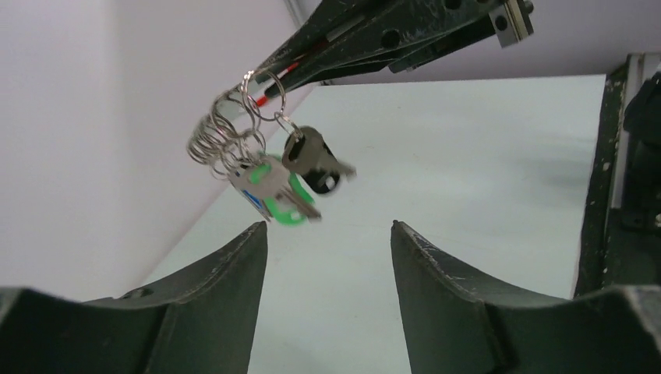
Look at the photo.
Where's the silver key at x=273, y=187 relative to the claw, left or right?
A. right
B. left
B
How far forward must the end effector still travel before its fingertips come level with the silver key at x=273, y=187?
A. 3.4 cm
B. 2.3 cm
A
